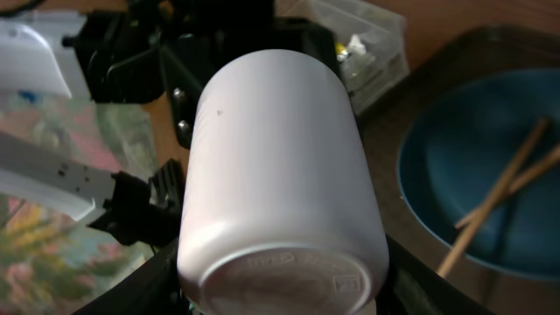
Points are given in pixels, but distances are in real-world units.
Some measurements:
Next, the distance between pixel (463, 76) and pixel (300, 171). 391 mm
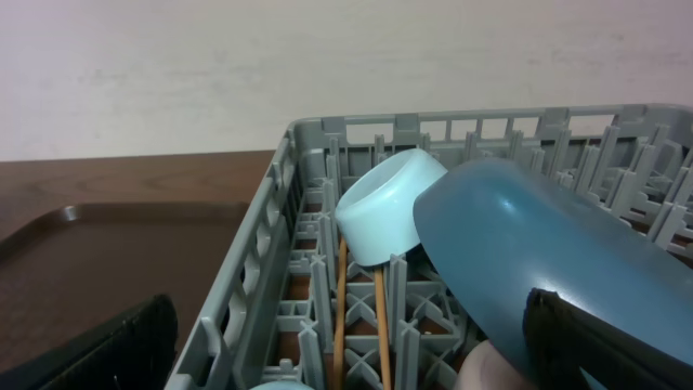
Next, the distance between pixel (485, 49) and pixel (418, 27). 112 mm
